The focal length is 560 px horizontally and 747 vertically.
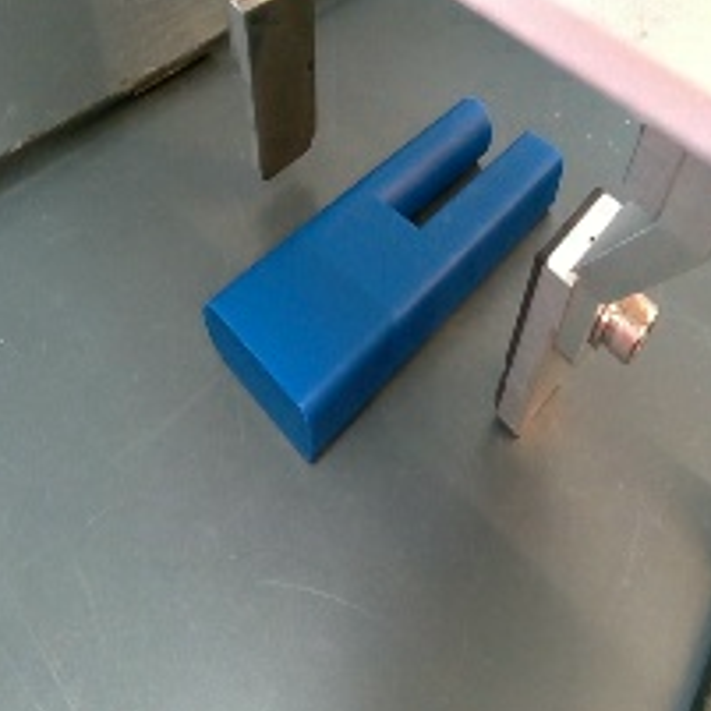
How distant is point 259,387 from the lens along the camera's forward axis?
0.127 metres

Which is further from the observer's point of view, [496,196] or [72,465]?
[496,196]

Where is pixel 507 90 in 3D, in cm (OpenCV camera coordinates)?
(5.6, -7.4, 20.6)

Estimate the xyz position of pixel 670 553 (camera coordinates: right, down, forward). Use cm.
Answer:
(6.5, 3.1, 11.3)

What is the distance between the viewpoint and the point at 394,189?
0.153m

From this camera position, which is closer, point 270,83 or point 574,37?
point 574,37

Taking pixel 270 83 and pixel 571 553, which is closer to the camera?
pixel 571 553

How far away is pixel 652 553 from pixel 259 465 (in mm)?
84

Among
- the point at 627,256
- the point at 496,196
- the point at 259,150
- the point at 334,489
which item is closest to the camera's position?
the point at 627,256

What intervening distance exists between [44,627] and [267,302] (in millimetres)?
67

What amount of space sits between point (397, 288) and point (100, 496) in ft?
0.247

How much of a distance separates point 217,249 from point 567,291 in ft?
0.324

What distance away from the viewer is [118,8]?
191mm

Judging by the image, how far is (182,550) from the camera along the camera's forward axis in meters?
0.114

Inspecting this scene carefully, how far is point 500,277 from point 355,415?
2.15 inches

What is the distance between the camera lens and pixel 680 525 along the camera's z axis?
117 millimetres

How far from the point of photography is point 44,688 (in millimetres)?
100

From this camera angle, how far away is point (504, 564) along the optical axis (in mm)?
112

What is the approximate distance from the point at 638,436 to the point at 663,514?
1.5 centimetres

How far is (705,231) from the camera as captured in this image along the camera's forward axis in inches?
3.42

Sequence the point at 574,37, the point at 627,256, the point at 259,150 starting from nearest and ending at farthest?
the point at 574,37 < the point at 627,256 < the point at 259,150

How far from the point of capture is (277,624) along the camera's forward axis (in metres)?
0.106

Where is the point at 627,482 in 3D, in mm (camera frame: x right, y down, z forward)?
(60, 21, 122)
